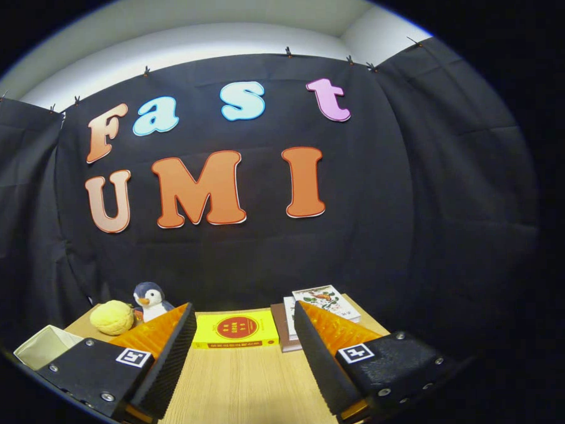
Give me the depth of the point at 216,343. 0.410 metres.
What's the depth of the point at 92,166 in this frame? 0.682 metres.
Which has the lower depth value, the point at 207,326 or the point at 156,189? The point at 207,326.
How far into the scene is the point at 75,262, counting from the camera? 0.637 metres.
